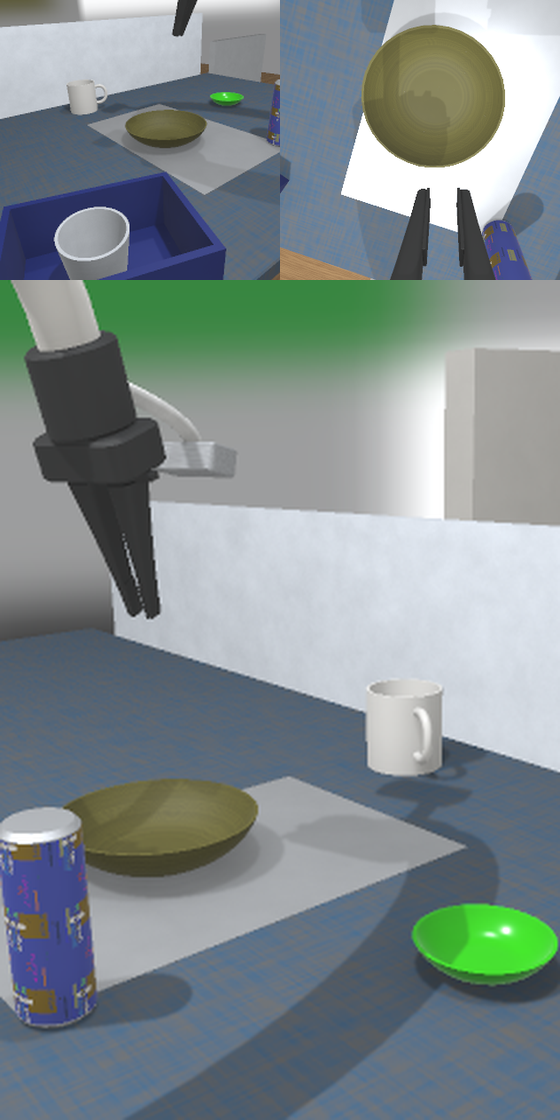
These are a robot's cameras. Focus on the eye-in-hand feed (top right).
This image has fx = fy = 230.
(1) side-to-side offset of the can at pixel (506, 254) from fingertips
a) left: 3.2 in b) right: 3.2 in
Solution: b
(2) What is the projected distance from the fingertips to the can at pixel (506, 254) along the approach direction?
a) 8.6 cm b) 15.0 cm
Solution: a
